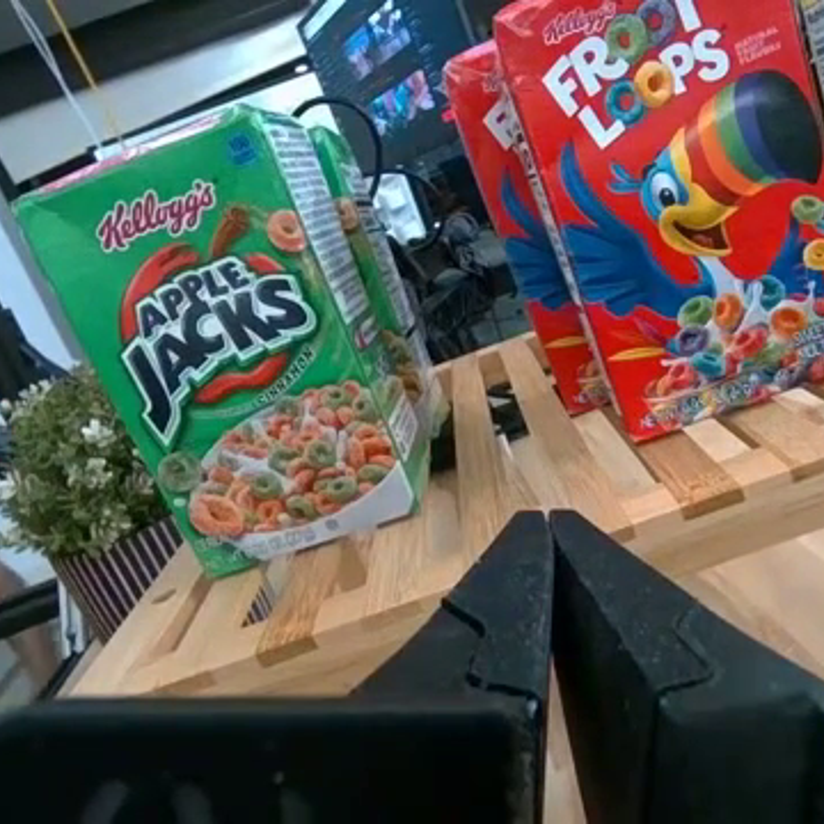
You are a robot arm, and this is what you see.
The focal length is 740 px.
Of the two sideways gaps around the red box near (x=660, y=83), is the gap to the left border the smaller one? No
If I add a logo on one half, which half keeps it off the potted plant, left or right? Right
